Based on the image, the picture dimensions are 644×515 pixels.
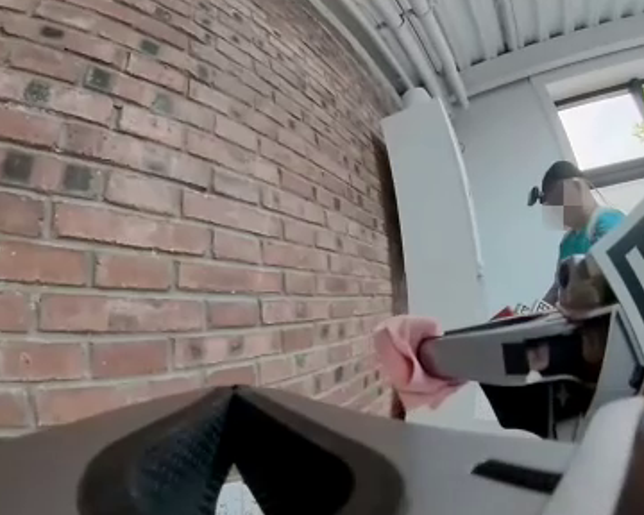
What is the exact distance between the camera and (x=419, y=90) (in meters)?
1.469

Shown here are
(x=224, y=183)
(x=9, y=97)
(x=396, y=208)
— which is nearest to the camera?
(x=9, y=97)

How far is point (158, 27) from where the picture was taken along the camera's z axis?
0.358 m

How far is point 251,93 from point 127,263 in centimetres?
48.9

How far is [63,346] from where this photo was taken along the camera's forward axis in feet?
0.680

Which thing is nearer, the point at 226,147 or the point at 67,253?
the point at 67,253

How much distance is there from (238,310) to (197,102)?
395 millimetres

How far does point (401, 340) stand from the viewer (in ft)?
0.705

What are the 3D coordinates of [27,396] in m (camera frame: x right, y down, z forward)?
(-0.309, 0.165, 0.161)

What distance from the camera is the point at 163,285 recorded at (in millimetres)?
332

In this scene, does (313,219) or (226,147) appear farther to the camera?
(313,219)

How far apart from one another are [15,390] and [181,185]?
1.222 feet

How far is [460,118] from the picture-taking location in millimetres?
2202

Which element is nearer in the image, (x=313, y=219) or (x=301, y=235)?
(x=301, y=235)

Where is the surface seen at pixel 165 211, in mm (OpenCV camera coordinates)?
(-227, -70, 349)

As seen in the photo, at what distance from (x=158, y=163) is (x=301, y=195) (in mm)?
368

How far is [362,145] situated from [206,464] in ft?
3.791

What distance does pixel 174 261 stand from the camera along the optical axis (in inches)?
13.93

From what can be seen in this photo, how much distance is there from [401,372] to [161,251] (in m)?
0.332

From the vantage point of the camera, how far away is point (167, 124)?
0.363 metres

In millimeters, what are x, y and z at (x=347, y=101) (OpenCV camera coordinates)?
(137, -643, 1071)

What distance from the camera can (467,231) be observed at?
38.17 inches

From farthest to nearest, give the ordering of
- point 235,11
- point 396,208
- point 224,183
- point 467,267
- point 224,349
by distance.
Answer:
point 396,208, point 467,267, point 235,11, point 224,183, point 224,349
